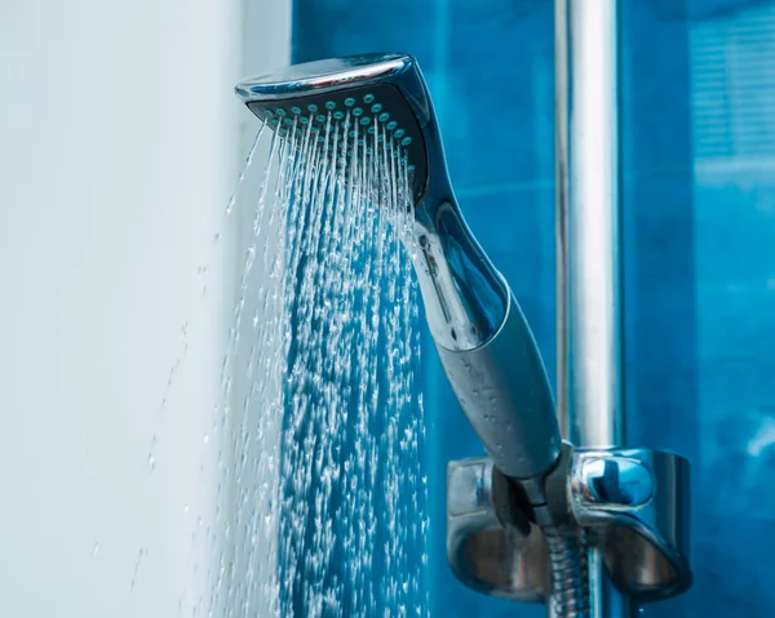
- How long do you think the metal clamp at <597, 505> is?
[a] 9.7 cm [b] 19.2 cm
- [a] 9.7 cm
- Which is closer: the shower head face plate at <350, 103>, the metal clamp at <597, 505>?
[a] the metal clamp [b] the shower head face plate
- [b] the shower head face plate
